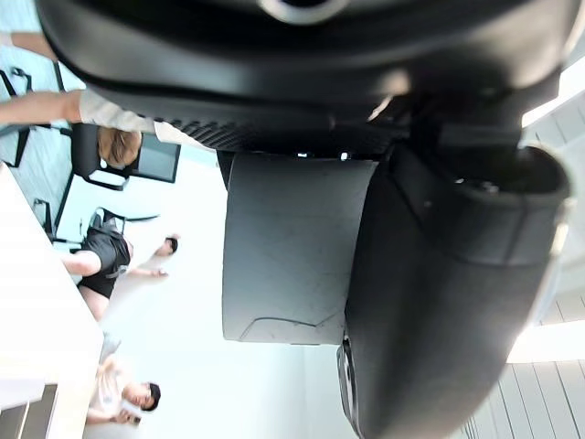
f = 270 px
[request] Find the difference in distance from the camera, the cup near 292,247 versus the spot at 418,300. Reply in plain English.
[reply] Roughly 3 cm farther from the camera.
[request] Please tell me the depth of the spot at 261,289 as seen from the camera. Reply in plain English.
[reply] Maybe 8 cm.
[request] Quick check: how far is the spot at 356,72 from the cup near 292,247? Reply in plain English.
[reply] ~5 cm
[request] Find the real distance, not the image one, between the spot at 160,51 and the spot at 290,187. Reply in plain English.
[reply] ~4 cm
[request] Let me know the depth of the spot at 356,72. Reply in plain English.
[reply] Somewhere near 4 cm.
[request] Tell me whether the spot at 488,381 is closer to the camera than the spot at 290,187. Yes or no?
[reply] yes
